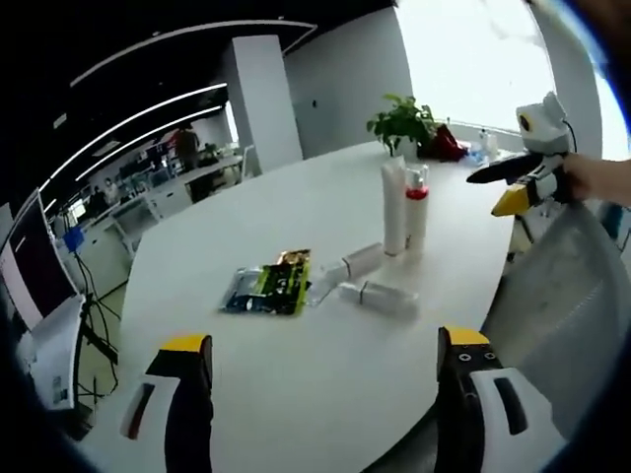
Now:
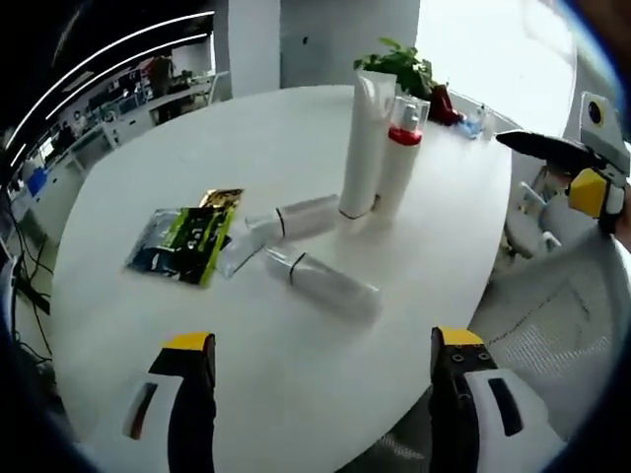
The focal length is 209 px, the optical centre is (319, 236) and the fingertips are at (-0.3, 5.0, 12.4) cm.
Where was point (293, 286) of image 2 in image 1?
[362, 305]
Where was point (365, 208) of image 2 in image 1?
[401, 247]
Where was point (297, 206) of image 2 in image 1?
[355, 253]
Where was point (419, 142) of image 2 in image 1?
[427, 194]
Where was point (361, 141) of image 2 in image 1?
[390, 204]
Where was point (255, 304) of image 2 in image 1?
[338, 320]
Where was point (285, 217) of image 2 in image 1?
[349, 262]
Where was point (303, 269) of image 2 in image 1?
[368, 292]
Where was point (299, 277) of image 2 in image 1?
[366, 297]
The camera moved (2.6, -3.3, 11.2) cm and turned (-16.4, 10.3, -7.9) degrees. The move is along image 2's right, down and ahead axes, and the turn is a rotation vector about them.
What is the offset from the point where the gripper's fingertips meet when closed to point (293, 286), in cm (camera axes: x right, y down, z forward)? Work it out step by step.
Same point in image 1: (362, 305)
Lens distortion: too large to triangulate
Depth ~ 21.0 cm
Right of the camera ~ -2.7 cm
Down from the camera ~ 5.2 cm
Offset = (right, down, depth) - fingertips = (-2.7, 5.2, 21.0) - (-0.3, 5.0, 12.4) = (-2.4, 0.2, 8.6) cm
Between the fingers? no
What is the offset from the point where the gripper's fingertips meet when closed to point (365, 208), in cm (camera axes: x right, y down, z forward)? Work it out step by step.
Same point in image 1: (401, 247)
Lens distortion: too large to triangulate
Depth ~ 22.8 cm
Right of the camera = (x - centre x) * depth / focal length = (365 - 319) * 22.8 / 209 = 5.0 cm
Down from the camera = (y - centre y) * depth / focal length = (208 - 236) * 22.8 / 209 = -3.1 cm
Offset = (right, down, depth) - fingertips = (5.0, -3.1, 22.8) - (-0.3, 5.0, 12.4) = (5.3, -8.1, 10.4) cm
Between the fingers? no
